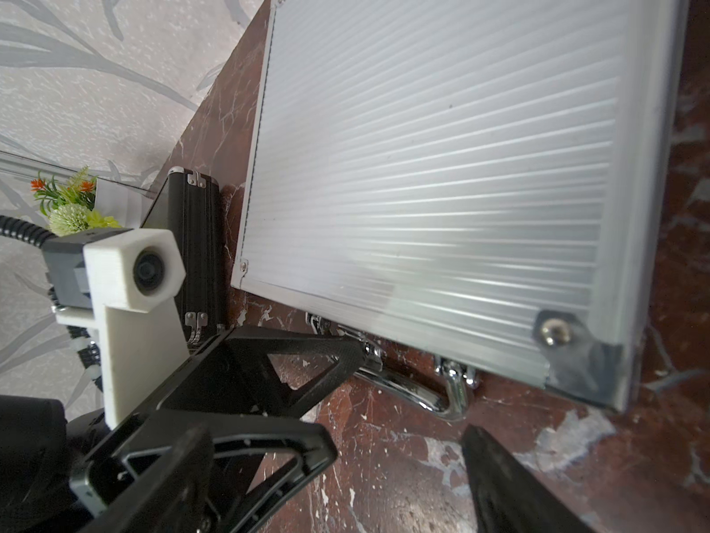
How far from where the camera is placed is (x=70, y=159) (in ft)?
2.13

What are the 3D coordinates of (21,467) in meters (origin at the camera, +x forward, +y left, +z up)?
(0.134, 0.164, -0.092)

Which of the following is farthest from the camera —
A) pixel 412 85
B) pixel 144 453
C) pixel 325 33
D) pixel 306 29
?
pixel 306 29

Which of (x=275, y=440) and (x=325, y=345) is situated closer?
(x=275, y=440)

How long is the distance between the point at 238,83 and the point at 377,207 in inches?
13.86

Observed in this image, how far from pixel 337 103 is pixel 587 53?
0.13 meters

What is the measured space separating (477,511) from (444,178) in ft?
0.38

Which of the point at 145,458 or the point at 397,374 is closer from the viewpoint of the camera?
the point at 145,458

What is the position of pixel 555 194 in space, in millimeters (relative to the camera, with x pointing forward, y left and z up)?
(115, -73, 25)

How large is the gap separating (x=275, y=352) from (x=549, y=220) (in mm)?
146

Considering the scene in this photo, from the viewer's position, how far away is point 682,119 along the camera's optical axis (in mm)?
112

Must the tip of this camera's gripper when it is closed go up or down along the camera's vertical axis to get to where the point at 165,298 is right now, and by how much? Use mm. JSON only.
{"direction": "up", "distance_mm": 36}

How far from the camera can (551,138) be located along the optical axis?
114 mm

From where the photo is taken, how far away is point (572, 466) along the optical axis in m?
0.12

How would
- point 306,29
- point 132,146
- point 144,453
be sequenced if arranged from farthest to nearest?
1. point 132,146
2. point 306,29
3. point 144,453

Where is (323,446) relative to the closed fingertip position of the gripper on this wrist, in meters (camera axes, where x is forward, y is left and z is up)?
(0.018, 0.006, -0.012)

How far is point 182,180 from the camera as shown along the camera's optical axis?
13.97 inches

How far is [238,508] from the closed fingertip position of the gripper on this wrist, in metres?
0.07

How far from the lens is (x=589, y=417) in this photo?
0.12 meters

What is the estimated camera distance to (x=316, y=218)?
0.658 feet

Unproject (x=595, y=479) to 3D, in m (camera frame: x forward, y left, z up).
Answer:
(0.121, -0.091, -0.076)

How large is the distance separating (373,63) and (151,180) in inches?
31.89

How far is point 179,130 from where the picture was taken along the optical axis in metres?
0.61

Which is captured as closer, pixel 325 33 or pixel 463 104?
pixel 463 104

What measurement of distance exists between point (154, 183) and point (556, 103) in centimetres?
83.1

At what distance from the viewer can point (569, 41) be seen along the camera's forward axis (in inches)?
4.43

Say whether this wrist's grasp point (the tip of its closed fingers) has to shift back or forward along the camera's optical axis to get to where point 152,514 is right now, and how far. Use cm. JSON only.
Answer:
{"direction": "back", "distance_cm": 3.2}
